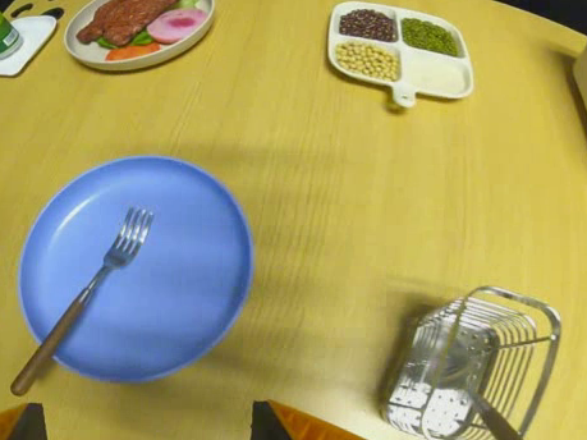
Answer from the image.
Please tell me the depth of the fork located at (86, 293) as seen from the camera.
11.5 inches from the camera.
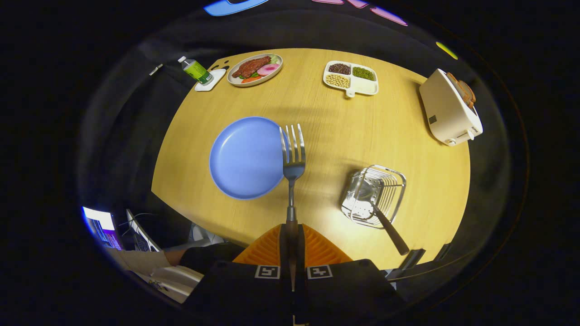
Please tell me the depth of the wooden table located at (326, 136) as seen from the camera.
12.4 inches from the camera.
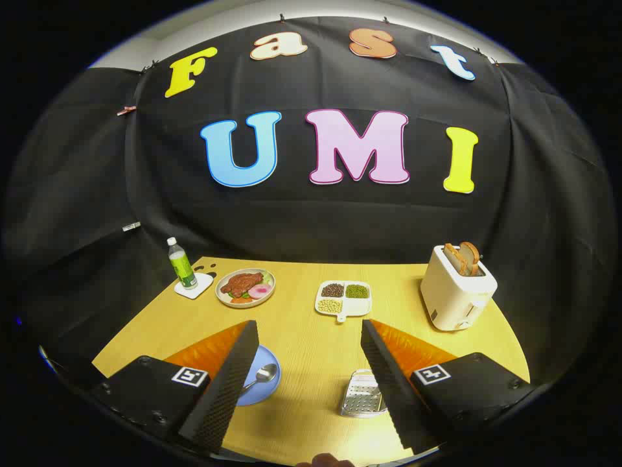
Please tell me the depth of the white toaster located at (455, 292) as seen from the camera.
14.2 inches from the camera.
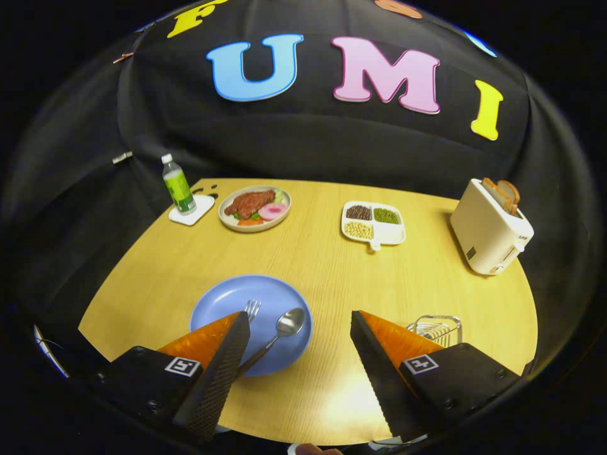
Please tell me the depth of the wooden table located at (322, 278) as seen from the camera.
15.1 inches from the camera.
